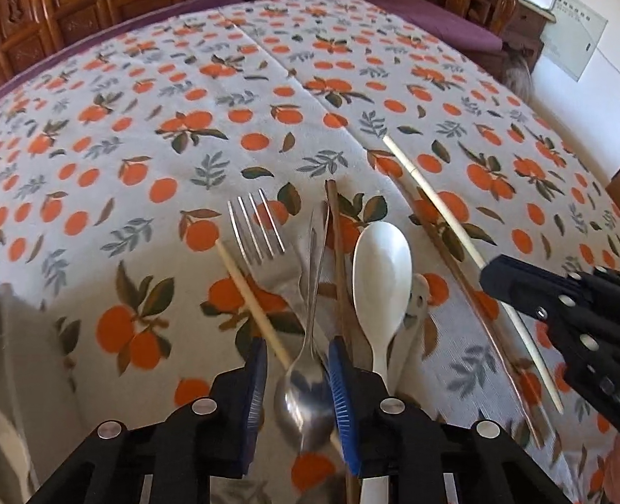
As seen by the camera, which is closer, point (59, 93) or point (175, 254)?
point (175, 254)

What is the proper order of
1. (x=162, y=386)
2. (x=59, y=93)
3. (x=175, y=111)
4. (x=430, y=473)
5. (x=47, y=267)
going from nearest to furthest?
(x=430, y=473)
(x=162, y=386)
(x=47, y=267)
(x=175, y=111)
(x=59, y=93)

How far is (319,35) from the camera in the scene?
0.351m

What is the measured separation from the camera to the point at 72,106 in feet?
0.851

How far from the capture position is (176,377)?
0.139 metres

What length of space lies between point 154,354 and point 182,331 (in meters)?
0.020

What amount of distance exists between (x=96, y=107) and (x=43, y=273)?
0.645 ft

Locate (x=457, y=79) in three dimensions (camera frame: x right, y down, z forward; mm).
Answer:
(186, -218, 325)

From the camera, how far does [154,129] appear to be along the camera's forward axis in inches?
9.11

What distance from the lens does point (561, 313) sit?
10.2 centimetres

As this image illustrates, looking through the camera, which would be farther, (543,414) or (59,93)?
(59,93)

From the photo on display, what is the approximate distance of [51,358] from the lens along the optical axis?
0.416 feet

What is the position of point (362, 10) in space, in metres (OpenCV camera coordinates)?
(0.098, -0.440, 0.448)

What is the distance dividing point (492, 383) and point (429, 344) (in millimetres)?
47

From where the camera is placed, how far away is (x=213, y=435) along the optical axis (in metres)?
0.069

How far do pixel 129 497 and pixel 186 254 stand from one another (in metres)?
0.141

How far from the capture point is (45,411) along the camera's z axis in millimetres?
108

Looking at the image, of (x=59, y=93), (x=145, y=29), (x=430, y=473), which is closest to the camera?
(x=430, y=473)

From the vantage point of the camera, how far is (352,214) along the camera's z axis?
19.7 centimetres

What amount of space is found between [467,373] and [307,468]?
0.098m

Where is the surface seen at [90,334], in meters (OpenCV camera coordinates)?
(-0.124, 0.045, 0.143)

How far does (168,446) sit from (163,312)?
0.107 metres
